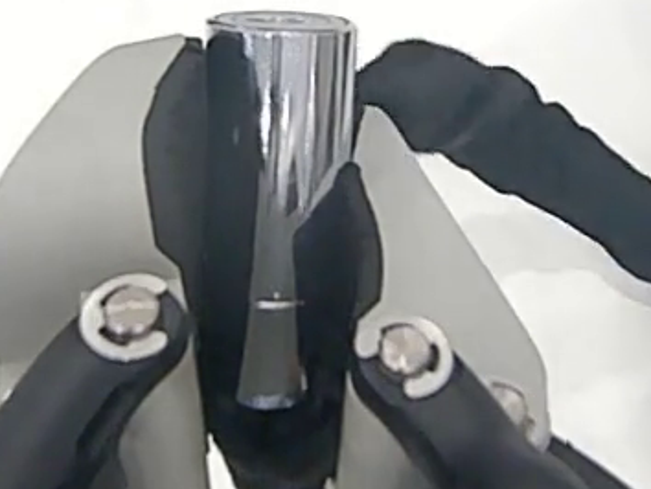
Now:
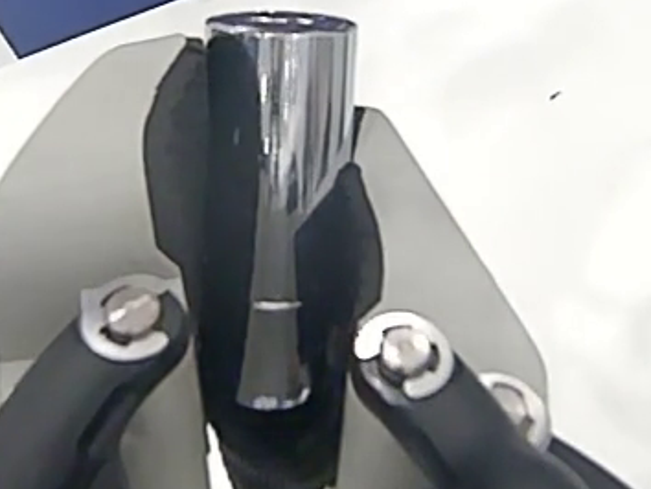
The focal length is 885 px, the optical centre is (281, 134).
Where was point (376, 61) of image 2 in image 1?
out of view
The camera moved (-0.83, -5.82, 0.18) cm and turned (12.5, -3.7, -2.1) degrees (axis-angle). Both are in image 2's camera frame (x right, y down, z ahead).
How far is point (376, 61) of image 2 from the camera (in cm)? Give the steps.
Same point in image 1: out of view, so can't triangulate
Depth: about 53.7 cm
